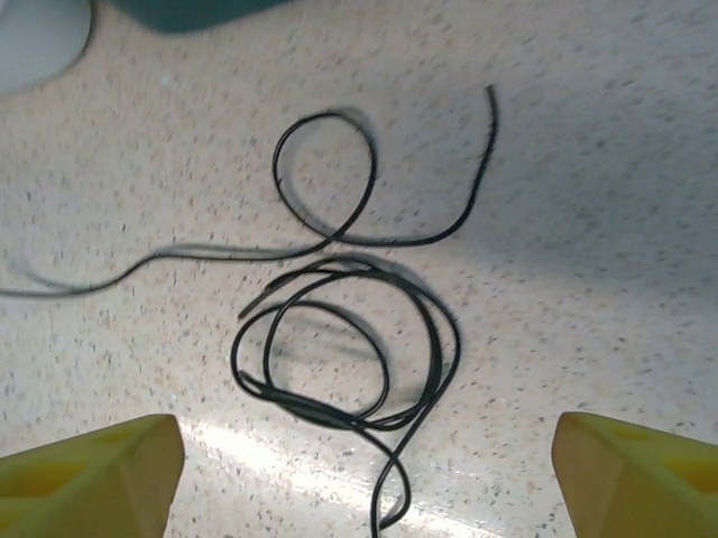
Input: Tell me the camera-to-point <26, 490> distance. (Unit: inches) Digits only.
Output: 2.8
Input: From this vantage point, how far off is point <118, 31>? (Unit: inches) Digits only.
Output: 10.8
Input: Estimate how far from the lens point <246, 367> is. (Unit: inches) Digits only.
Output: 9.9
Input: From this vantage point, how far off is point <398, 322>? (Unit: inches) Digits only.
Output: 9.3
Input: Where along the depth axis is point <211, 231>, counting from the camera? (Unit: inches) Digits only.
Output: 10.2
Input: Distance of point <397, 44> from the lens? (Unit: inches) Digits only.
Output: 9.6
